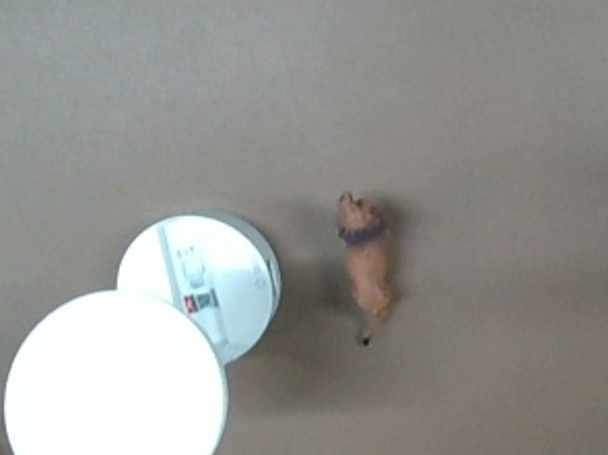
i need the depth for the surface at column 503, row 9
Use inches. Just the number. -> 22.7
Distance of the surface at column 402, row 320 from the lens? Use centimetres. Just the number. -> 62.9
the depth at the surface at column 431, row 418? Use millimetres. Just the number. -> 640
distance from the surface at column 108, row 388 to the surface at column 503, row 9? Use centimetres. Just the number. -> 37.7
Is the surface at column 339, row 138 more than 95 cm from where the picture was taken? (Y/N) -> N
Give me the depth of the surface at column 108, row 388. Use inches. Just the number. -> 17.1
